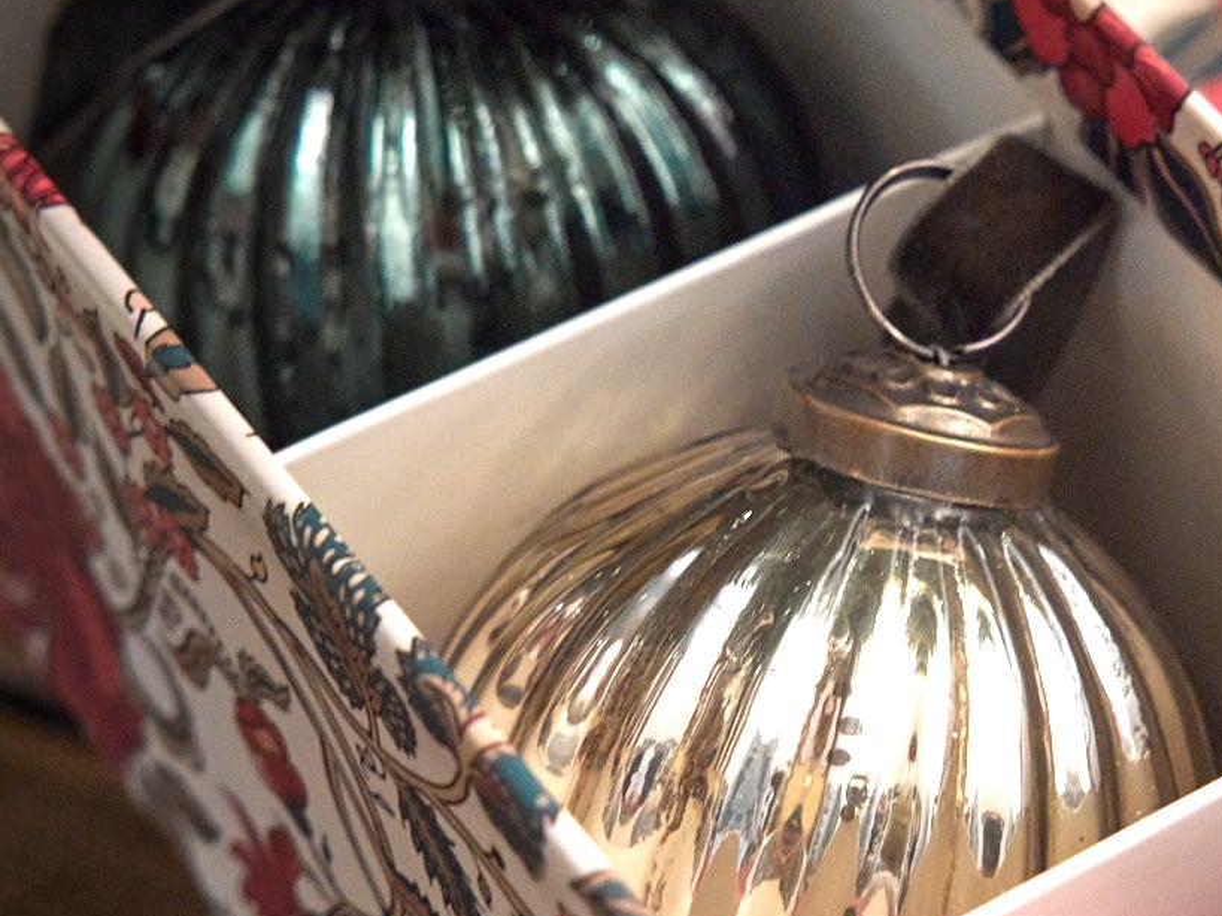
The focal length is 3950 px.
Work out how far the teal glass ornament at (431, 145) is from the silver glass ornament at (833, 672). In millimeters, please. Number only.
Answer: 98
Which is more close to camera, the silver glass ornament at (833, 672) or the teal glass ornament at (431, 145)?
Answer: silver glass ornament
